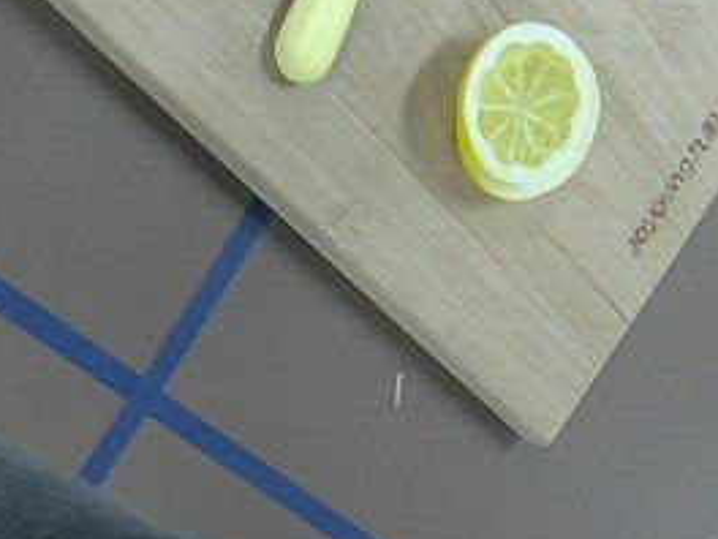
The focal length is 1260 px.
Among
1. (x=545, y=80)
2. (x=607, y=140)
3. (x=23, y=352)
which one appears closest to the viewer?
(x=23, y=352)

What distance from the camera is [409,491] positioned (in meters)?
0.519

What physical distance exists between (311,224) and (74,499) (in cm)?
31.8

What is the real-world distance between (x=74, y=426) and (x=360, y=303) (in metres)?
0.124

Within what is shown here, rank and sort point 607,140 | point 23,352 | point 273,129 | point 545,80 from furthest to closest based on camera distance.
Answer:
point 607,140 > point 545,80 > point 273,129 > point 23,352

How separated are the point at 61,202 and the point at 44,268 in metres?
0.022

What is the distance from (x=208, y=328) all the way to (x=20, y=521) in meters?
0.314

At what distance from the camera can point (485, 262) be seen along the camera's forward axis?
50.5 centimetres

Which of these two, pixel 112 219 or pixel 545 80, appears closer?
pixel 112 219

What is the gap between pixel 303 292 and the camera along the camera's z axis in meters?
0.478

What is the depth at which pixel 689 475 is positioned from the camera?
0.613 m

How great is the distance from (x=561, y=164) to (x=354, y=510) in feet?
0.506

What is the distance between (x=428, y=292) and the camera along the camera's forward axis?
492 millimetres

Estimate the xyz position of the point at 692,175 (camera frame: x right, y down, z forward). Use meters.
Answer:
(0.138, -0.038, 0.562)

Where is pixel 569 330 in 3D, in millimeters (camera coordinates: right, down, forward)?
(86, 26, 536)

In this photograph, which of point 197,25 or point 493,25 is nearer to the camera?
point 197,25

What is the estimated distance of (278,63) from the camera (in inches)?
17.22

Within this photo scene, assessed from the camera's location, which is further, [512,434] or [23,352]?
[512,434]

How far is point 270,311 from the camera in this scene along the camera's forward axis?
18.50 inches

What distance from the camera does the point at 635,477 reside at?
59.3 centimetres

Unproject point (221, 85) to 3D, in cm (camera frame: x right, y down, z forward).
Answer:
(-4.6, -6.1, 43.0)

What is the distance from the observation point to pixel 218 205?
0.453 m

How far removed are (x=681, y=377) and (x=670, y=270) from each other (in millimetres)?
51
